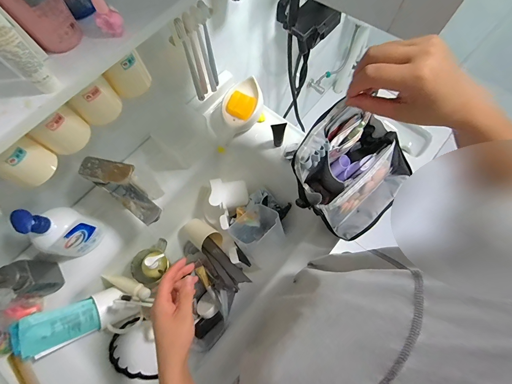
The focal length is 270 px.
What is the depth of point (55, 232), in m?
0.471
